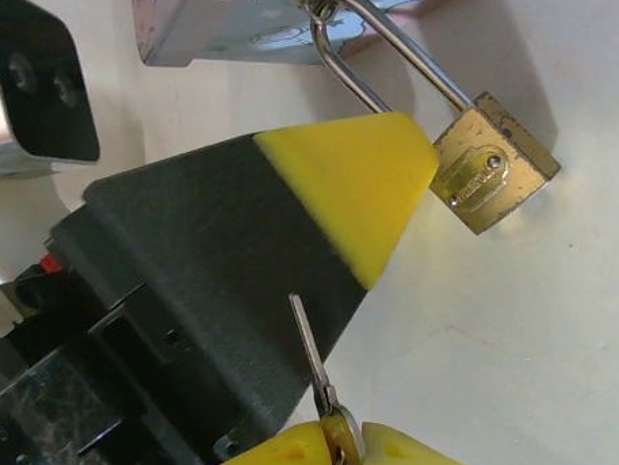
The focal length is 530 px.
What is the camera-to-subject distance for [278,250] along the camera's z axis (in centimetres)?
10.2

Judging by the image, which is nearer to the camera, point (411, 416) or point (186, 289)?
point (186, 289)

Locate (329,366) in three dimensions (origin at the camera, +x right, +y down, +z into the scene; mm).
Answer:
(10, 65, 255)

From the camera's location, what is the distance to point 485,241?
151 mm

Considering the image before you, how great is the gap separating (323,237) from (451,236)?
7.3 cm

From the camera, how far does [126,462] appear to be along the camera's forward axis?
0.11 meters

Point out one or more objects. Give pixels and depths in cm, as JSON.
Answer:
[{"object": "padlock", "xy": [493, 163], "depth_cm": 12.4}, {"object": "key", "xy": [312, 346], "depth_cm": 9.4}]

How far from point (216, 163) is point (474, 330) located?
0.10 metres

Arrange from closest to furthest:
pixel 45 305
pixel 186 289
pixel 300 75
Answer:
1. pixel 186 289
2. pixel 45 305
3. pixel 300 75

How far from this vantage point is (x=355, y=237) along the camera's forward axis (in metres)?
0.11

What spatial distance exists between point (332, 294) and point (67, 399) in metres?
0.06

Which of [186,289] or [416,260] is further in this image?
[416,260]

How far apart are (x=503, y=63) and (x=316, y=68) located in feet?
0.36

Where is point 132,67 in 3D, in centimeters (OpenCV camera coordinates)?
(-22.1, -20.6, 68.9)

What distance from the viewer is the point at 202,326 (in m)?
0.10

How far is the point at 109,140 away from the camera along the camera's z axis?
0.69 meters

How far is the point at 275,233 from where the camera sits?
4.01 inches

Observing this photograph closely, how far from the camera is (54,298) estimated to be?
0.12 meters
